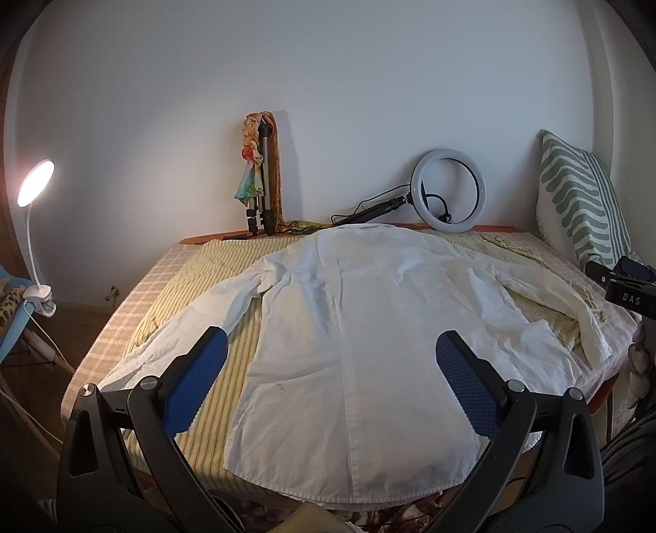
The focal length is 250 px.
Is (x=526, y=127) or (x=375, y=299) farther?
(x=526, y=127)

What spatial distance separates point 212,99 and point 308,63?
0.862 feet

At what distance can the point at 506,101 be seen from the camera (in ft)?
1.791

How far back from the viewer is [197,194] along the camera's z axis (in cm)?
61.1

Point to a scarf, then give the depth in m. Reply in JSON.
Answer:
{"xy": [260, 180], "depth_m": 0.574}

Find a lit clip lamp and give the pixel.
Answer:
[35, 184]

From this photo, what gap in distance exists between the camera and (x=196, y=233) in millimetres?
661

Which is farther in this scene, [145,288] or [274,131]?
[274,131]

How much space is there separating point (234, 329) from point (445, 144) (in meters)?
0.709

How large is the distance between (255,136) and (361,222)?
1.148 feet

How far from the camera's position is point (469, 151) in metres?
0.634

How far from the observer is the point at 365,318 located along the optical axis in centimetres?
34.7

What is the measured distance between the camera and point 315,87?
1.722 ft

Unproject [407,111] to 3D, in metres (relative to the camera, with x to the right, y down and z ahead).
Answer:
(0.206, -0.419, 0.572)

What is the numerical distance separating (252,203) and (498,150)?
0.780m

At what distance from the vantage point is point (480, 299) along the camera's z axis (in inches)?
14.76

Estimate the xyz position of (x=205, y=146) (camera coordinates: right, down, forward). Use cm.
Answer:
(-33.7, -31.7, 55.5)

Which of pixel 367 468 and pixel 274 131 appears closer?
pixel 367 468

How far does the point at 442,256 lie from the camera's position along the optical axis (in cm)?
51.2

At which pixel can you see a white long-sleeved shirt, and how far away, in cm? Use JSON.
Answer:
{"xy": [361, 328], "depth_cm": 33.1}
